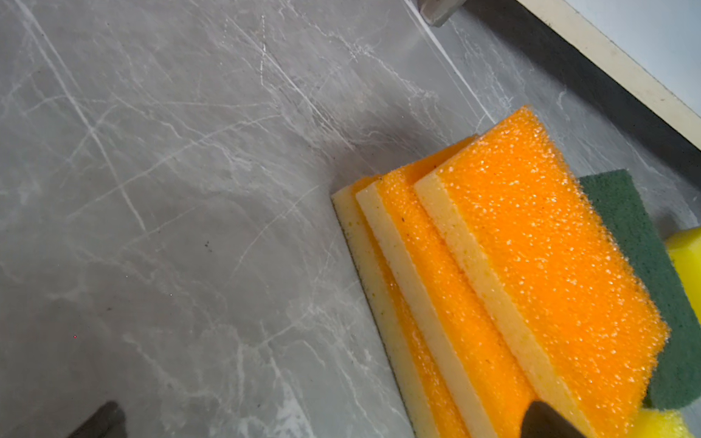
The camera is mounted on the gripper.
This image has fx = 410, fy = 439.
Operator: Tell me the distance from the viewpoint to the orange-topped sponges at (534, 279). [meters] Leave out the unit.
Robot: 0.161
Operator: Say the depth of the surface at (352, 132). [meters] Leave out the unit.
Robot: 0.219
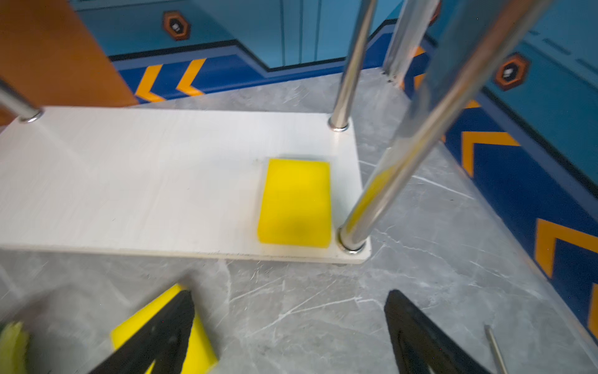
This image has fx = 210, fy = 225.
Operator: Tell me the distance from the viewpoint to the surface at (510, 206). [meters] Leave out the unit.
Robot: 0.332
Operator: Say the depth of the surface at (65, 261). [meters] Leave out the unit.
Robot: 0.272
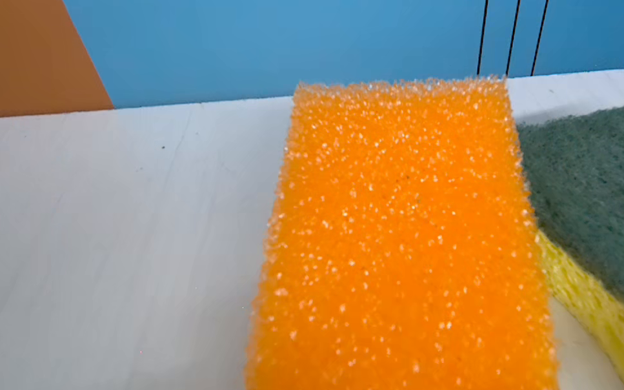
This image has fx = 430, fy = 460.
Operator: Tell me the distance from the viewpoint to the orange sponge at (401, 290). [meters] Leave out the unit.
Robot: 0.086
Operator: Say the depth of the surface at (369, 254). [meters] Leave out the unit.
Robot: 0.092
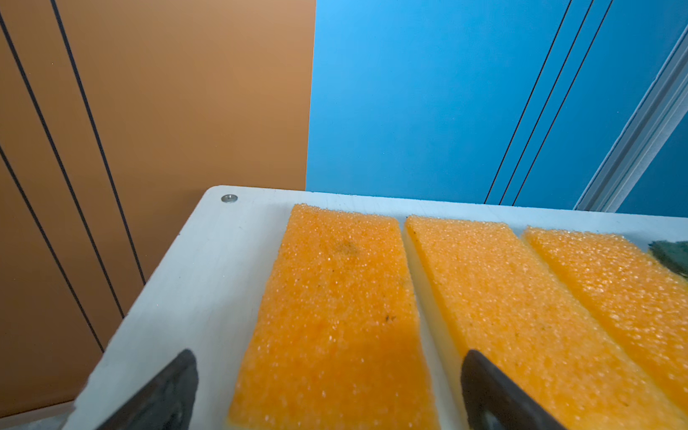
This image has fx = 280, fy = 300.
Operator: Tell me the distance from the viewpoint to the end sponge at (330, 308). [meters] Leave out the unit.
Robot: 0.119
Operator: Say the depth of the shelf at (207, 273). [meters] Leave out the unit.
Robot: 0.151
